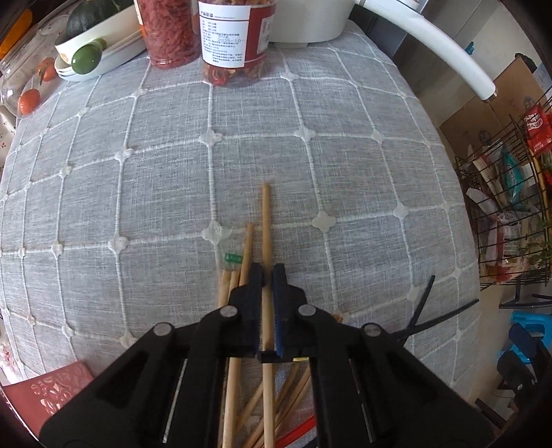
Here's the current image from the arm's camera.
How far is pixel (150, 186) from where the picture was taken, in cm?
Around 13.3 cm
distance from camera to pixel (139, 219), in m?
Around 0.127 m
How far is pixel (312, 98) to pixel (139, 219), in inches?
Around 6.8 in
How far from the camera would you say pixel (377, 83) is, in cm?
Around 18.6 cm
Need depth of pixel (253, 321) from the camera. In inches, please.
Around 3.0 in
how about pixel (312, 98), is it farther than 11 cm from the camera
Yes
